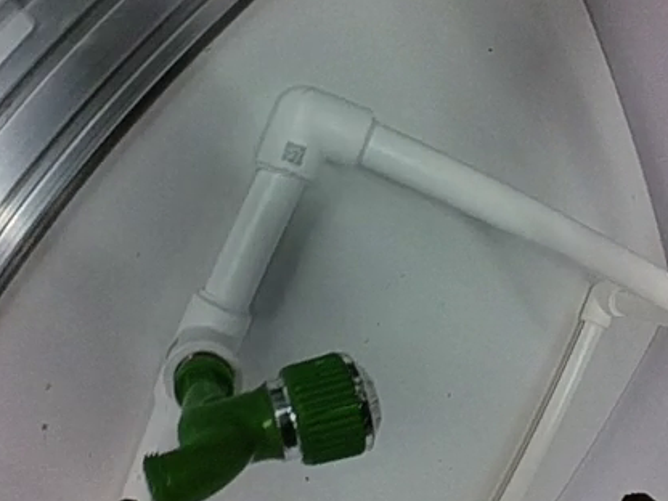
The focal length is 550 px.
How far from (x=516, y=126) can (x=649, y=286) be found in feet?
0.537

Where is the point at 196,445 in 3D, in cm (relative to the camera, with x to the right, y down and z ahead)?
(-4.5, 6.2, 16.7)

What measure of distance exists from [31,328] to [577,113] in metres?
0.452

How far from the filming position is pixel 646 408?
2.279 ft

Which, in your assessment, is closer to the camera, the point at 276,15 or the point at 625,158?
the point at 276,15

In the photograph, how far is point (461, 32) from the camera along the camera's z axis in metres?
0.354

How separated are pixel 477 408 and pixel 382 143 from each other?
0.300m

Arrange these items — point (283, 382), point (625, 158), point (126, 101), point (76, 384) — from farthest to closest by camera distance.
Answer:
point (625, 158), point (76, 384), point (126, 101), point (283, 382)

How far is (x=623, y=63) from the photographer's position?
1.559ft

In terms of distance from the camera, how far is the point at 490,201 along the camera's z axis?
0.975 feet

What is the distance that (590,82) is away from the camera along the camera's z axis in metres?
0.456

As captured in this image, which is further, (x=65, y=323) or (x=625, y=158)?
(x=625, y=158)

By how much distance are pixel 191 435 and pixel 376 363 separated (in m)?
0.232

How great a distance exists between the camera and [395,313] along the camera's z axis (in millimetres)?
387

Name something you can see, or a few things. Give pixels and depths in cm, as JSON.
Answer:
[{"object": "ribbed knob", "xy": [329, 410], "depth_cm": 17.8}]

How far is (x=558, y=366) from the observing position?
547 mm

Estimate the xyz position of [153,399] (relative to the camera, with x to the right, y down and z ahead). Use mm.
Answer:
(-103, 83, 296)

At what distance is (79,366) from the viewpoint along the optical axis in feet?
0.876
